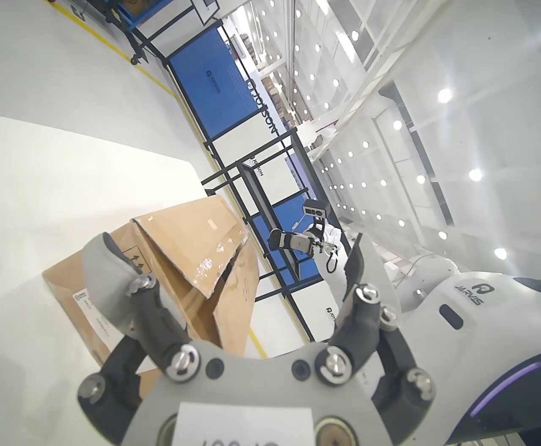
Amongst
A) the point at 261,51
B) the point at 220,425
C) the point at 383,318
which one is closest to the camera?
the point at 220,425

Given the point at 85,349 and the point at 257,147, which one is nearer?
the point at 85,349

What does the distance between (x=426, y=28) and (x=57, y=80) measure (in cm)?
567.1

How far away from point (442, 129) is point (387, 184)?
6.247 feet

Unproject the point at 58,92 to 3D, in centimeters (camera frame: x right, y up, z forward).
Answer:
(-121.6, 82.0, 111.3)

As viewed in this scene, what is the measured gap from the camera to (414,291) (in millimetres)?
580

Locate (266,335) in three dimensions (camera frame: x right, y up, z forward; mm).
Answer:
(89, -1273, 2343)

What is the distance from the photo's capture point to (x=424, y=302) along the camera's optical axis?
467 millimetres

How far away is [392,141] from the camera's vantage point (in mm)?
5007

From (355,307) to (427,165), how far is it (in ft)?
19.310

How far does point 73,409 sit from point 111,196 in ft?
1.115

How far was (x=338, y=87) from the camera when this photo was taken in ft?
16.432

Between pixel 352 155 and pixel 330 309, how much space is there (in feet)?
15.729

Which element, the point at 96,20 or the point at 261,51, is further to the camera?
the point at 261,51

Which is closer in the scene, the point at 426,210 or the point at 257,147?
the point at 257,147

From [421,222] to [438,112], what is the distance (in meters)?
2.554

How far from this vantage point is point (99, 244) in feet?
0.279

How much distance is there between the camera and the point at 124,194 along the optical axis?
16.92 inches

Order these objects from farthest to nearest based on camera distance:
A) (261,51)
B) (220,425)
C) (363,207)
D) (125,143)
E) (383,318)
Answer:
1. (363,207)
2. (261,51)
3. (125,143)
4. (383,318)
5. (220,425)

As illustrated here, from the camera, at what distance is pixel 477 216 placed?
366.9 centimetres

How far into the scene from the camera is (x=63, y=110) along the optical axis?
3.606 feet

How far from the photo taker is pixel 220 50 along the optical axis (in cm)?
297.0

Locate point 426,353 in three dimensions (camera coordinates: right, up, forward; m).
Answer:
(0.327, -0.246, 0.368)
